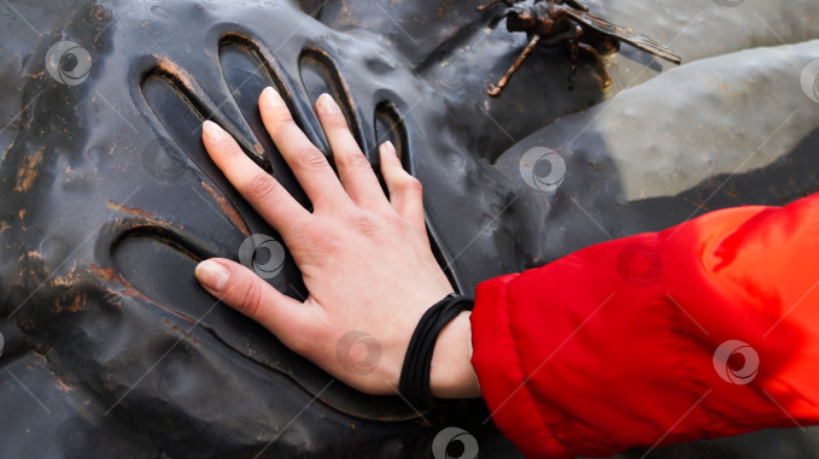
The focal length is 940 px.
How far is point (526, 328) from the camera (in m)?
0.422
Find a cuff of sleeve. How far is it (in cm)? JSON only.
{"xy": [508, 375], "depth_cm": 42.2}
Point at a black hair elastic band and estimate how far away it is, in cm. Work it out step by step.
Location: (426, 348)
Edges: (407, 399), (450, 293)
Span in the image = sqrt((450 - 407)^2 + (399 - 293)^2) = 114 px
True span ≈ 5.5 cm
Distance from the camera = focal length * true span / span in the image = 940 * 5.5 / 114 = 45.4 cm
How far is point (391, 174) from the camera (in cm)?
51.6
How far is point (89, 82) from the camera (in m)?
0.488
